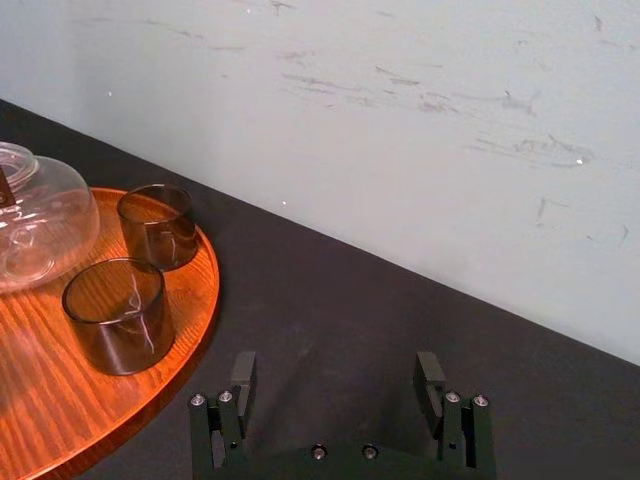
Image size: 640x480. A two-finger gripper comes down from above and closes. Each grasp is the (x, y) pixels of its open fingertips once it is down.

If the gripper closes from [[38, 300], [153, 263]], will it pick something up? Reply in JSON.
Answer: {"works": false, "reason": "slips"}

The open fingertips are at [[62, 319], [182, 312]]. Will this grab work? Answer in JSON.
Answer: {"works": true}

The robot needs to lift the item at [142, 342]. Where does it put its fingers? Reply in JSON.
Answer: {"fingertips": [[55, 337], [182, 298]]}

